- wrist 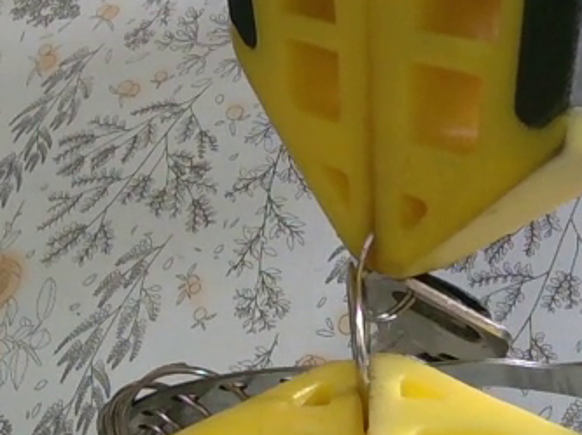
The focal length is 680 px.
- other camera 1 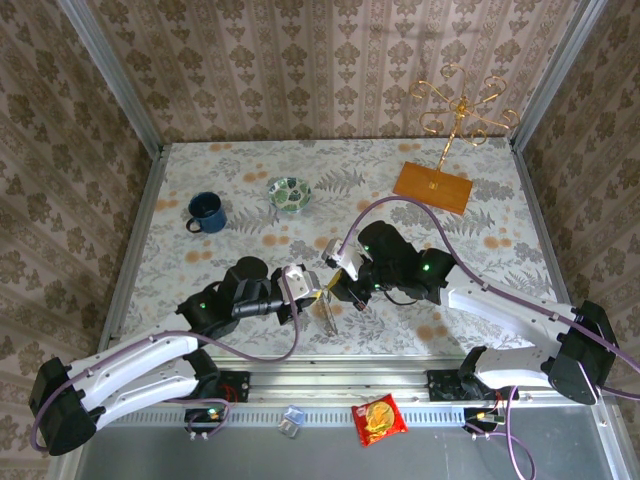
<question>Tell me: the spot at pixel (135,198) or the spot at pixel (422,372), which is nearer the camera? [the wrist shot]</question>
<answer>the spot at pixel (422,372)</answer>
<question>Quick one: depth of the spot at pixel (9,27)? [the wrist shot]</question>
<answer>about 427 mm</answer>
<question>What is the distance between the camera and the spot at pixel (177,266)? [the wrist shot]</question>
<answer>about 315 mm</answer>
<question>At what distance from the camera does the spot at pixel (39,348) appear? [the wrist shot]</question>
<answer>about 311 mm</answer>
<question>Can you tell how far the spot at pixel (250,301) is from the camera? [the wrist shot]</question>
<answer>about 298 mm</answer>
